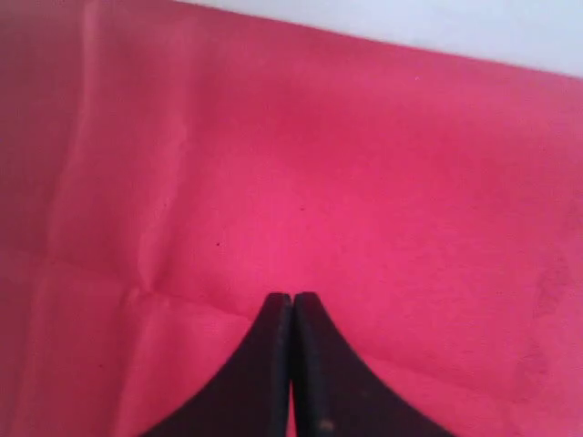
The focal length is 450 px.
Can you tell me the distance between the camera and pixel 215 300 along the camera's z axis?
210 millimetres

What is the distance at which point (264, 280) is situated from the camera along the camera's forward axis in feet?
0.67

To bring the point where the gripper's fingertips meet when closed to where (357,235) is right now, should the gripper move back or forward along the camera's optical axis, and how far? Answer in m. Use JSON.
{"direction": "forward", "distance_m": 0.074}

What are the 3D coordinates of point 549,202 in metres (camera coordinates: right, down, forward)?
(0.103, 0.001, 0.180)

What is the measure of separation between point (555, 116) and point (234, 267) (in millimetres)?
148

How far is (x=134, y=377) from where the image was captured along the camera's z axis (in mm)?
220

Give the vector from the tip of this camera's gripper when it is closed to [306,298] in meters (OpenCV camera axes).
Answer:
(0.005, -0.008, -0.009)

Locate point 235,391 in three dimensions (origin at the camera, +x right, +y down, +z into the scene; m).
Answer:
(-0.009, 0.031, 0.072)

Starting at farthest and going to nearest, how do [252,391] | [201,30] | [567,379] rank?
[201,30] > [567,379] > [252,391]

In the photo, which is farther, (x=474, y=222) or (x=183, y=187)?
(x=183, y=187)

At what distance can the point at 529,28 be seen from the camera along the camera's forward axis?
190mm

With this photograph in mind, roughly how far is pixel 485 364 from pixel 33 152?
0.23 m

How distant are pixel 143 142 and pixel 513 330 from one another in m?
0.18

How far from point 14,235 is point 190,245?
95mm

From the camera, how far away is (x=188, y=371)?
214mm

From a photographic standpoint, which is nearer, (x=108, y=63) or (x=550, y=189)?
(x=550, y=189)

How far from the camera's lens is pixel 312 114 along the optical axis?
200mm

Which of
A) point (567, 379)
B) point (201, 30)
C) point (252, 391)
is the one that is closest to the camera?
point (252, 391)

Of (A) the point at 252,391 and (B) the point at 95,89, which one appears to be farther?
(B) the point at 95,89

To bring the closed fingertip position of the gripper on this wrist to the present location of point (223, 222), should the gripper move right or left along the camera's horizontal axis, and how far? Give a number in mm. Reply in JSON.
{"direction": "left", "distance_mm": 31}

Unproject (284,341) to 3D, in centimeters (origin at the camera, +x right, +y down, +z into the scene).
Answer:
(-0.1, 2.8, 9.0)

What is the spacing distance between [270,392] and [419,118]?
0.15m

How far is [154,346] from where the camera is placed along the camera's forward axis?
0.712 ft

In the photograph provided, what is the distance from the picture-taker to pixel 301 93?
202 millimetres

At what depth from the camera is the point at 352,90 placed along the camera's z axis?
0.646ft

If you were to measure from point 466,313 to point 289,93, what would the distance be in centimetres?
12.1

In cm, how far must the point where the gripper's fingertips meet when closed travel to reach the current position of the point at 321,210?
8.5
